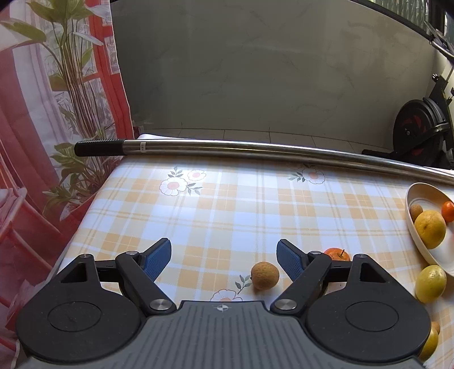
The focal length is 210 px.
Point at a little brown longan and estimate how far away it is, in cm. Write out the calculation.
Position in the image: (264, 275)
Edges: (250, 280), (279, 271)
Size in the image = √((279 - 250)² + (280 - 271)²) = 30 px
Actual size ≈ 2.7 cm
Distance from the camera = focal length × actual size / size in the image = 210 × 2.7 / 30 = 18.9 cm
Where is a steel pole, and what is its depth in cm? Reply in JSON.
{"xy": [255, 149], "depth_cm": 32.7}
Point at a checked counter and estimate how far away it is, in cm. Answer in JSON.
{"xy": [227, 210], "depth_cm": 26.3}
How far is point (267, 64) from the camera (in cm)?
104.3
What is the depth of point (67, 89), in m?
0.432
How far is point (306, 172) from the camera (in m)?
0.315
